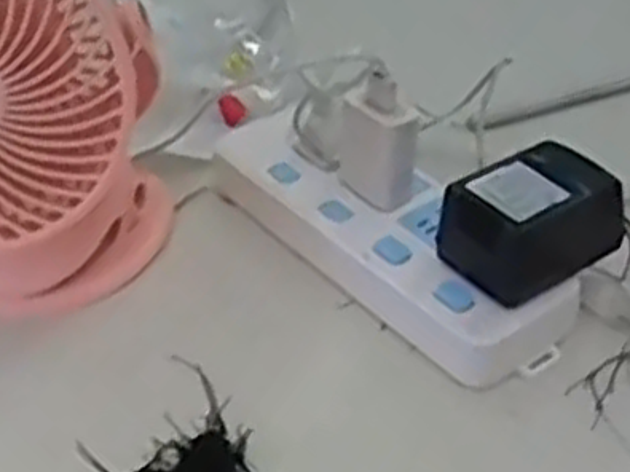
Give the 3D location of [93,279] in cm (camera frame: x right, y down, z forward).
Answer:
(-10.8, 2.2, 54.8)

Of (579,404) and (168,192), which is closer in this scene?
(579,404)

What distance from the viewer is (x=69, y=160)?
461mm

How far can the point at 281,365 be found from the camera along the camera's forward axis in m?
0.49

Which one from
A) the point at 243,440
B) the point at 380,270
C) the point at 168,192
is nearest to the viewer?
the point at 243,440

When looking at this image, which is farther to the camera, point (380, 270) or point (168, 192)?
point (168, 192)

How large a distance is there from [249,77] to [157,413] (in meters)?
0.26

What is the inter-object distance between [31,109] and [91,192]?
4.2cm

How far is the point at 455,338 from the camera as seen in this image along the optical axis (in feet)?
1.56

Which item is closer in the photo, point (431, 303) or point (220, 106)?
point (431, 303)

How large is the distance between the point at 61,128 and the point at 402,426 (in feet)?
0.61

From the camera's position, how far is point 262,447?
1.492 ft

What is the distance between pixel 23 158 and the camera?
0.46 m

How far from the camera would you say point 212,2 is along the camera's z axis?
2.574 ft

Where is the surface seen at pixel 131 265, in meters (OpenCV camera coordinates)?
(-0.091, 0.015, 0.557)

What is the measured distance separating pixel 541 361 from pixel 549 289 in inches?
1.33

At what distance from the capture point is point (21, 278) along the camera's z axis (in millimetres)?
538

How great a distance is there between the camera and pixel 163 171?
611mm

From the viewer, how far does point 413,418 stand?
0.46 m

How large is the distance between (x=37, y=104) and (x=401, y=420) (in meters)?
0.20

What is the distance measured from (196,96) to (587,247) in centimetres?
27.4

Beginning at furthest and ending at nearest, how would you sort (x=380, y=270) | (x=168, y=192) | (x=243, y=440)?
1. (x=168, y=192)
2. (x=380, y=270)
3. (x=243, y=440)

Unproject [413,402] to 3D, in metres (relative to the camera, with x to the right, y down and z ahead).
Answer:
(0.043, 0.072, 0.473)
